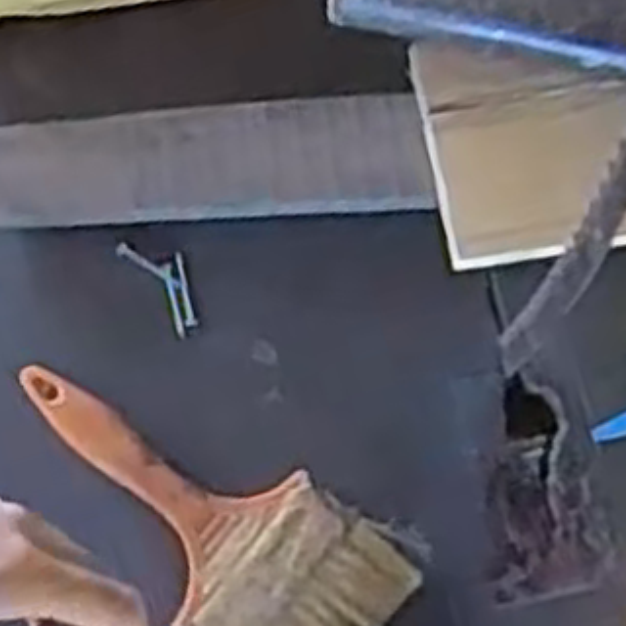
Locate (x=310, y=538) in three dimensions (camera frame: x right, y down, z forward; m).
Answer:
(-0.001, 0.098, 0.594)

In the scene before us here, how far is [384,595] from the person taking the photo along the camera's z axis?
595 mm

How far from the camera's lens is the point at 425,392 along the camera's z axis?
621 mm

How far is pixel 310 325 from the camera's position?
623mm

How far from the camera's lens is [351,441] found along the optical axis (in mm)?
615

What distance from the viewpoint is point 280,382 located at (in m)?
0.619

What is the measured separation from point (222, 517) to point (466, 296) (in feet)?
0.491

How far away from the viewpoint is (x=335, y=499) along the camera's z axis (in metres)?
0.605

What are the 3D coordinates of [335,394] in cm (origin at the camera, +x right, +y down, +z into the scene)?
(1.0, 3.7, 61.9)

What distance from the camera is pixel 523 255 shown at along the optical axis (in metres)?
0.619

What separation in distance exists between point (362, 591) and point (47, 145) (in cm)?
24.6

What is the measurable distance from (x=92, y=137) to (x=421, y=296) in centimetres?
16.7

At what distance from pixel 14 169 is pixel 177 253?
83 mm

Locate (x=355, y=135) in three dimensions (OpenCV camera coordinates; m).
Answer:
(0.019, -0.081, 0.631)

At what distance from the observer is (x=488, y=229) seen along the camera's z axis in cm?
61.9

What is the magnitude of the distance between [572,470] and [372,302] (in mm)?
118

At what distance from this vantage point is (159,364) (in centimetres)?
62.0

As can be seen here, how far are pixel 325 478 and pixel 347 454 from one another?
0.047 ft
